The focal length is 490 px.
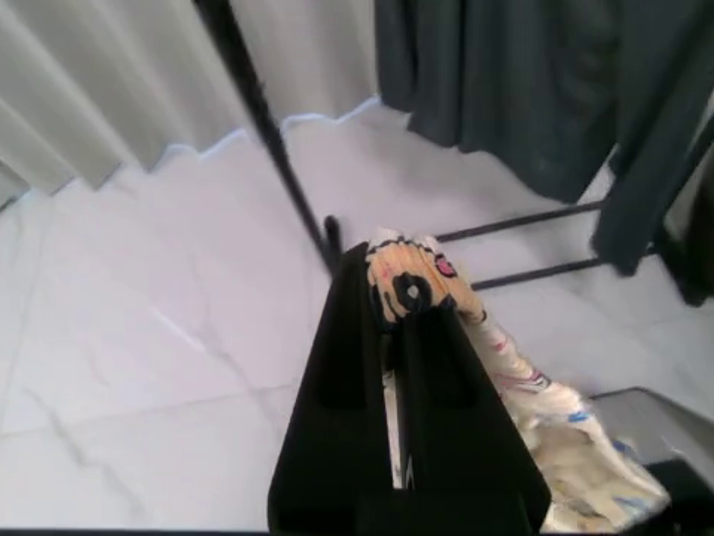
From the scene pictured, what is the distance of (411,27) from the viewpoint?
75.3 centimetres

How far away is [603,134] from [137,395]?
1.048 m

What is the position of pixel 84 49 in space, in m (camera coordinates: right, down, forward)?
(-0.641, -0.513, 1.103)

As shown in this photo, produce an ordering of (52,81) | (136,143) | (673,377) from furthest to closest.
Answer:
(136,143), (52,81), (673,377)

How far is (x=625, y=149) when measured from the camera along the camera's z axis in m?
0.614

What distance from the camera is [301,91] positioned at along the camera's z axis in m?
1.354

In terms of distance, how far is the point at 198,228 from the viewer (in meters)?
1.296

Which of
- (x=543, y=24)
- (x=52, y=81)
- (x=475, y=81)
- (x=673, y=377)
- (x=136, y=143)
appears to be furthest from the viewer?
(x=136, y=143)

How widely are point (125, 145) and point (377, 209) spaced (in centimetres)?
72.7

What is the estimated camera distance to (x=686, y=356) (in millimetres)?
960

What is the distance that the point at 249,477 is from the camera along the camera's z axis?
971mm

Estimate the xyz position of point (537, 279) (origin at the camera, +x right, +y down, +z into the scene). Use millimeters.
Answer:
(395, 25, 1081)

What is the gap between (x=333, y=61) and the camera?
127.1 cm

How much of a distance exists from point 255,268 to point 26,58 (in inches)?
28.55

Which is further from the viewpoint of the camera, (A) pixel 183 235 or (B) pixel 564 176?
(A) pixel 183 235

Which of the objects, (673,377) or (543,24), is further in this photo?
(673,377)

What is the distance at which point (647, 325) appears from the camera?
3.277ft

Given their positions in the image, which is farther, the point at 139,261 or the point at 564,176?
the point at 139,261

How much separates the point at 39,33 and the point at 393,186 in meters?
0.885

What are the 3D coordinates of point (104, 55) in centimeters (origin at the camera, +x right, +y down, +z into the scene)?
(-60.9, -51.2, 113.7)

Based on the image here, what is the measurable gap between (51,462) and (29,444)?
0.081 m

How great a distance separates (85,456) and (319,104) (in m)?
1.071

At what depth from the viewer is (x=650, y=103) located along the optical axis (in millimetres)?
536
